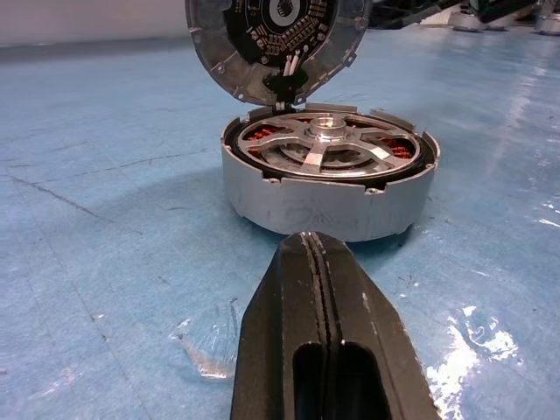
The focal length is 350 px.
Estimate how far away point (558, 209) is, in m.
0.177
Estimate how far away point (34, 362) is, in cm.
9.7
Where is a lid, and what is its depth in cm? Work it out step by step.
Pixel: (269, 52)
Edge pixels: (197, 53), (355, 53)
Span in pixels = 355 - 197 = 158 px
Real span: about 7.6 cm
Depth = focal length * real span / span in pixels = 350 * 7.6 / 158 = 16.8 cm
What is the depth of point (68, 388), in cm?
9.2
